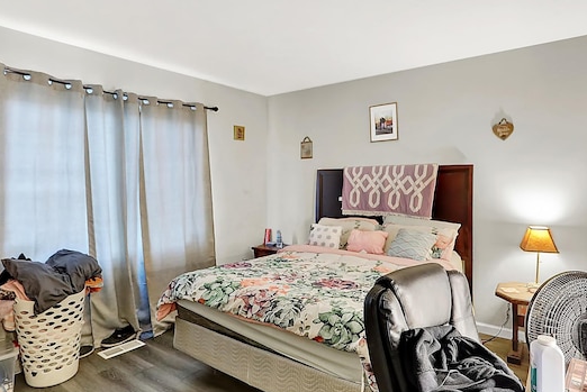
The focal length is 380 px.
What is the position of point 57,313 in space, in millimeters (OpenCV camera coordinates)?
(-1606, 804, 2525)

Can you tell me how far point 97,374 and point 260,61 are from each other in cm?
290

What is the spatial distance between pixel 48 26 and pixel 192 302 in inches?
88.8

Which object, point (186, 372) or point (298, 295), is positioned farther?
point (186, 372)

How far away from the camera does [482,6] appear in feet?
8.09

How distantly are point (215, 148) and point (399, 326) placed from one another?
3.46 meters

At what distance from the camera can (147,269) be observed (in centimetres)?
348

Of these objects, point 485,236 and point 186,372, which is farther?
point 485,236

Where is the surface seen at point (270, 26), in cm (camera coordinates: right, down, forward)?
(-17, -123, 272)

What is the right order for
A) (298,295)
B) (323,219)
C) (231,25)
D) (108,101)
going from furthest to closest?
1. (323,219)
2. (108,101)
3. (231,25)
4. (298,295)

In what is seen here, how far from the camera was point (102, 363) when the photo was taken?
2.86m

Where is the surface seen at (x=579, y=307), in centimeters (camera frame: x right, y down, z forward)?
(83, 32, 112)

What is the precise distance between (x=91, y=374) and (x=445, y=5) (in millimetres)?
3508

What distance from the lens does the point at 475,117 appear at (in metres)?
3.49

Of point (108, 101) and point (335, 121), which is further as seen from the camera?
point (335, 121)

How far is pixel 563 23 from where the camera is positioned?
8.99ft

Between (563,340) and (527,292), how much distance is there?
205 cm

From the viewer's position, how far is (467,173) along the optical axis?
11.5 ft

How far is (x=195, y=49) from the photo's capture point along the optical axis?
10.5 ft

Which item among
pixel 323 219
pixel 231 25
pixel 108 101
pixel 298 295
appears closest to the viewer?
pixel 298 295

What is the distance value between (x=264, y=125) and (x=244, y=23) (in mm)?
2290

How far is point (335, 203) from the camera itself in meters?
4.32

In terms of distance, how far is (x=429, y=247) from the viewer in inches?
128
